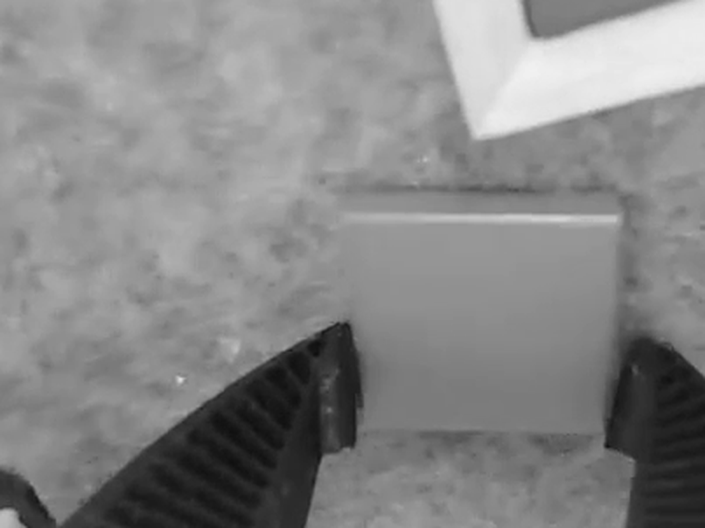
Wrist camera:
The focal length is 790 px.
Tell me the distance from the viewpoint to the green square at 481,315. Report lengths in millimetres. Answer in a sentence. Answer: Relative to the camera, the green square at 481,315 sits at a depth of 118 mm.
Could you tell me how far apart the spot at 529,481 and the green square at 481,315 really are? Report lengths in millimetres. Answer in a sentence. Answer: The segment joining the spot at 529,481 and the green square at 481,315 has a length of 37 mm.
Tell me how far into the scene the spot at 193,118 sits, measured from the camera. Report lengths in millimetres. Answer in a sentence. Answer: From the viewpoint of this photo, the spot at 193,118 is 109 mm away.
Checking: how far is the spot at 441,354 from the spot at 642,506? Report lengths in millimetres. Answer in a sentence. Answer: The straight-line distance between the spot at 441,354 and the spot at 642,506 is 41 mm.
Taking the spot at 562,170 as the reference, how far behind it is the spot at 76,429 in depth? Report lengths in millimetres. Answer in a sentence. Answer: The spot at 76,429 is farther from the camera than the spot at 562,170 by 35 mm.
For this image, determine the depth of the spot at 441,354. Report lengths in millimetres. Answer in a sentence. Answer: The distance between the lens and the spot at 441,354 is 123 mm.
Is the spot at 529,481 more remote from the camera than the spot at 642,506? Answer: Yes
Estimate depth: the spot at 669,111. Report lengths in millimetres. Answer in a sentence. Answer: The distance between the lens and the spot at 669,111 is 102 mm.
